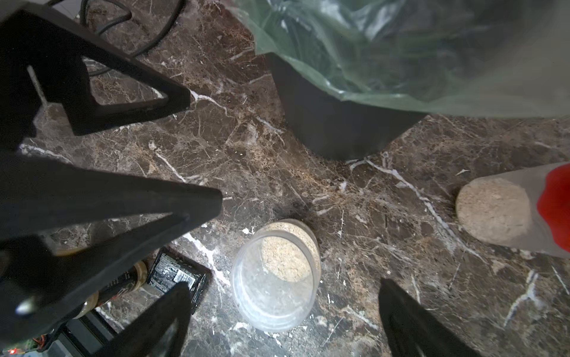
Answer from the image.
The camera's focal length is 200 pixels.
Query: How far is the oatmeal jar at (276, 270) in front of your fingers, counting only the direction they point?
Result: 4 centimeters
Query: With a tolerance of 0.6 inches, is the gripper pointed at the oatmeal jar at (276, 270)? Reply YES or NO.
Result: NO
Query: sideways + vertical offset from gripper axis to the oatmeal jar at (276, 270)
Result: 1 centimeter left, then 4 centimeters down
